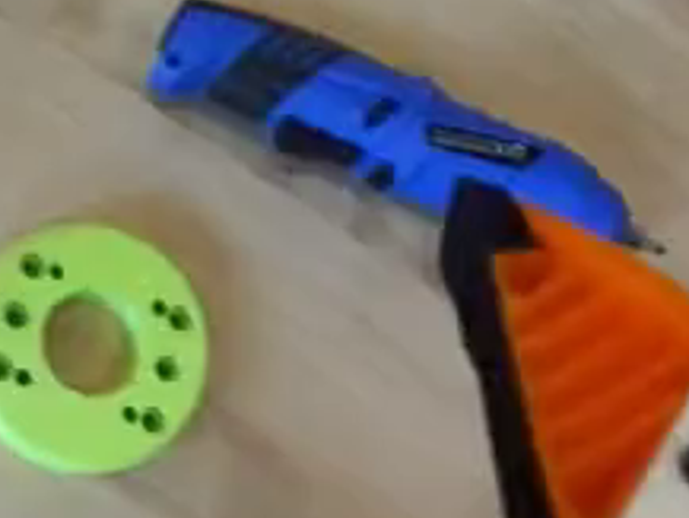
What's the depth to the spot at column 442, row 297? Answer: 20 inches.
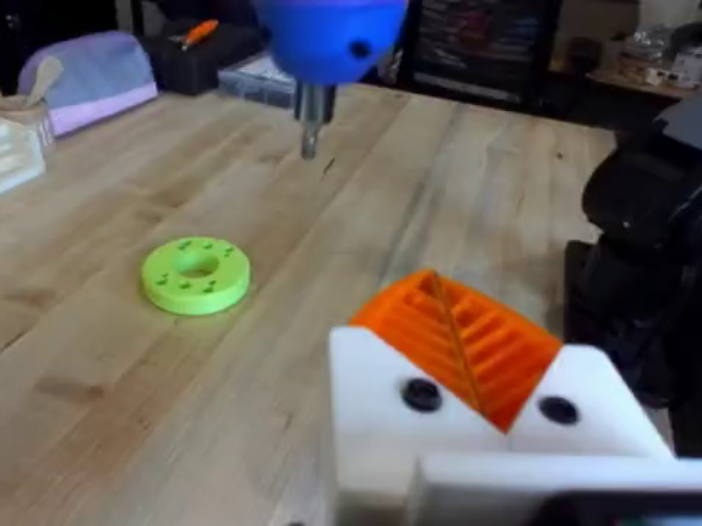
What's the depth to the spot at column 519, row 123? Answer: 34 inches.
